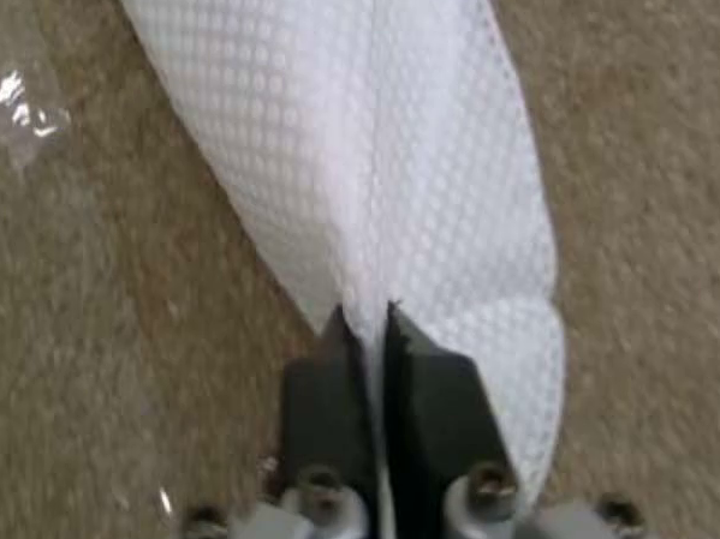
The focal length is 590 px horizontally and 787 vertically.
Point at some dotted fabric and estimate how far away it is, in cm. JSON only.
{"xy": [327, 52], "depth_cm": 13.6}
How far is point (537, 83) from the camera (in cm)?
16.7
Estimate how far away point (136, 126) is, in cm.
15.4
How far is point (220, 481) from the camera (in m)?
0.141
